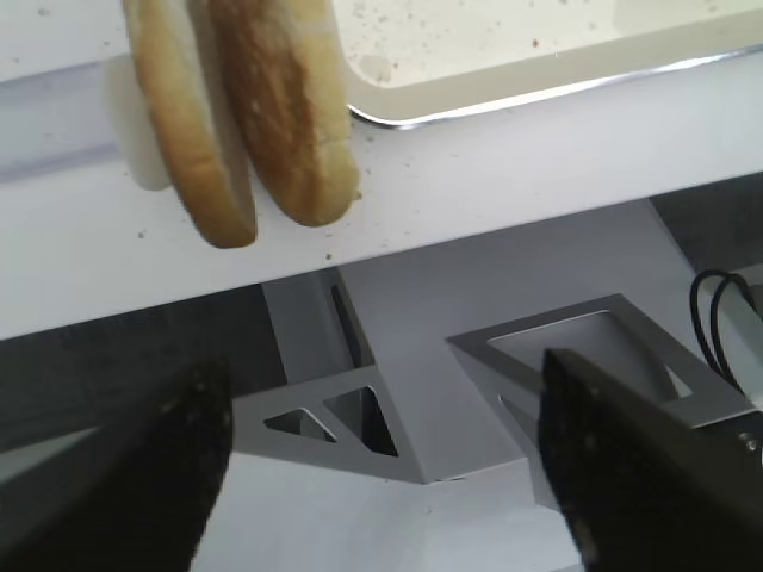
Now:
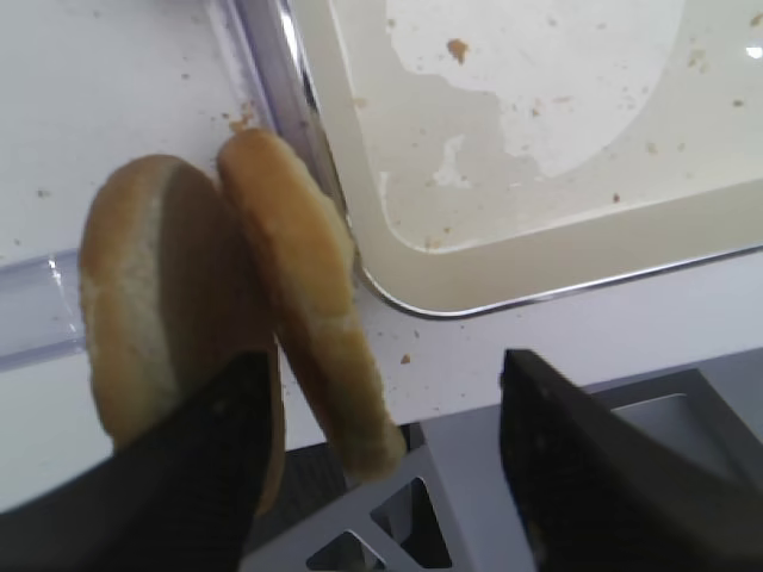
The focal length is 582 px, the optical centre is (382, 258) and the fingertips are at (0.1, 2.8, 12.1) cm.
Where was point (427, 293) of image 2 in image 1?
[380, 109]
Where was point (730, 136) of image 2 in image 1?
out of view
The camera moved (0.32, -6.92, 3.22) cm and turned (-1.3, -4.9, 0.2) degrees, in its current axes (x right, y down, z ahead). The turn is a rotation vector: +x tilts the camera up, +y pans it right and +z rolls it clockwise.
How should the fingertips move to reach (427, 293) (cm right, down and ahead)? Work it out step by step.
In image 1: (380, 109)
Lens distortion: small
With the camera's turn undone = (380, 109) rotated by (1.3, 4.9, -0.2) degrees = (429, 94)
Shift in y = 94 - 293 = -199 px
Pixels from centre = 94 - 258 = -164 px
Depth = (focal length · move down - pixels from centre · move ahead) / shift = (582 · (-6.92) - (-164) · 3.22) / (-199) = (-4027.44 - (-528.08)) / (-199) = -3499.36 / (-199) = 17.6 cm
Right of the camera = (x - centre x) · depth / focal length = (427 - 382) · 17.6 / 582 = 1.4 cm
Down from the camera = (y - centre y) · depth / focal length = (293 - 258) · 17.6 / 582 = 1.1 cm
Offset = (right, down, depth) - fingertips = (1.4, 1.1, 17.6) - (0.1, 2.8, 12.1) = (1.3, -1.7, 5.5) cm
Would the fingertips close on that exact spot? no
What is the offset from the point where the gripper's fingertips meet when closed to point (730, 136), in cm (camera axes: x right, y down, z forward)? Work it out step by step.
In image 1: out of view, so can't triangulate
Depth ≈ 17.9 cm
Right of the camera ≈ 10.5 cm
Down from the camera ≈ -3.7 cm
Offset = (right, down, depth) - fingertips = (10.5, -3.7, 17.9) - (0.1, 2.8, 12.1) = (10.4, -6.5, 5.8) cm
Would the fingertips close on that exact spot? no
